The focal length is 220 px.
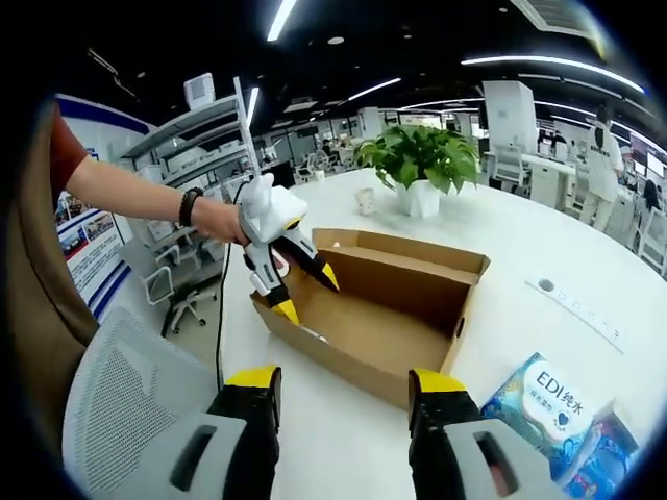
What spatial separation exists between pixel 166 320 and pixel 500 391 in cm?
242.2

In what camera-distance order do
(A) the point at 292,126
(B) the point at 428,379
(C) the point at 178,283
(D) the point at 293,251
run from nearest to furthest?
(B) the point at 428,379 < (D) the point at 293,251 < (C) the point at 178,283 < (A) the point at 292,126

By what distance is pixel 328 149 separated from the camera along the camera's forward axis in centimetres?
550.0

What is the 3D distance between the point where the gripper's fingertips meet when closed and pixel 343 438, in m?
0.158

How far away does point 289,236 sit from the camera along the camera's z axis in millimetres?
310

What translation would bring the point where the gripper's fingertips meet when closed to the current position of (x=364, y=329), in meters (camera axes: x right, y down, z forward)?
(0.019, 0.041, 0.207)

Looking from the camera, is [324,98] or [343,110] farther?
[343,110]

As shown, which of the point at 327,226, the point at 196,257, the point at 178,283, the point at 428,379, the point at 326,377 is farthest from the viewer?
the point at 196,257

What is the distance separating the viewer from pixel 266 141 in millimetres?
5029

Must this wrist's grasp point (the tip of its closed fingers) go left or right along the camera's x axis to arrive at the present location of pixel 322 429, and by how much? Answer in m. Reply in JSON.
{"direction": "left", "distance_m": 0.038}

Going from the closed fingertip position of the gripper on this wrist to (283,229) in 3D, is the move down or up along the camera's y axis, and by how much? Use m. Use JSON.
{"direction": "up", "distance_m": 0.103}

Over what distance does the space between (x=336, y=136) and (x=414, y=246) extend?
630.9 cm

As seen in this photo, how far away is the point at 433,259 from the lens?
0.420 m

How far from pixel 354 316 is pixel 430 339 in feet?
0.434

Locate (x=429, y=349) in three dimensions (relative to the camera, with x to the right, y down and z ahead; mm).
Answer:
(118, 113, 277)

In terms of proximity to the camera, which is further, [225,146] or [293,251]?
[225,146]

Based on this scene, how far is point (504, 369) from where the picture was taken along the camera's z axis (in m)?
0.216

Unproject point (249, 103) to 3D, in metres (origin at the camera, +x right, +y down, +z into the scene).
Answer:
(-1.983, -3.435, 3.310)

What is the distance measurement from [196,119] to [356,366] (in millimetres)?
2646

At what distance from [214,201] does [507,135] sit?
5801 millimetres

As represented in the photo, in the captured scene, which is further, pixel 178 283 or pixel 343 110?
pixel 343 110

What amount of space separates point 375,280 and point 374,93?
625.7cm

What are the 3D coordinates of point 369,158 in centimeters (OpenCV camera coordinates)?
(7.5, -33.5, 61.1)

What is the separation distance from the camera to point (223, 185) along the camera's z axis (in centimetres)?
188.8

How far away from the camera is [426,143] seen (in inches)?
19.85

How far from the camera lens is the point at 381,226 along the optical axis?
657 mm

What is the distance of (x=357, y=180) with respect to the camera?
1359 millimetres
